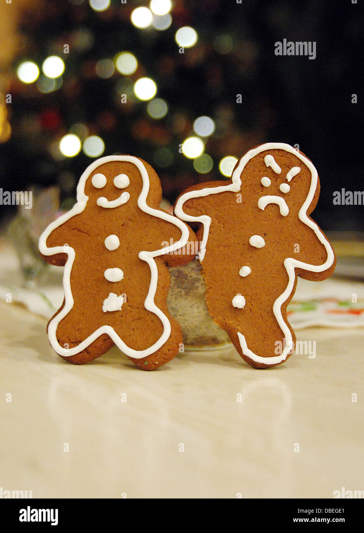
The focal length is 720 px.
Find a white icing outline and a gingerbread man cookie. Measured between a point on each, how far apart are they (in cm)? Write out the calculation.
White icing outline: pixel (288, 260), depth ≈ 35.8 cm
Gingerbread man cookie: pixel (259, 247), depth ≈ 35.9 cm
Gap in the image plane ≈ 1.6 cm
Depth gap = 35.9 - 35.8 = 0.1 cm
Total distance = √(gap in the image plane² + depth gap²) = √(1.6² + 0.1²) = 1.6 cm
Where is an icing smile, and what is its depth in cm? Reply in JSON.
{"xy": [113, 202], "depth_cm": 36.2}
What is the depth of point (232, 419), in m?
0.294
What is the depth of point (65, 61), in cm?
47.9
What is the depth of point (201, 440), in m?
0.279
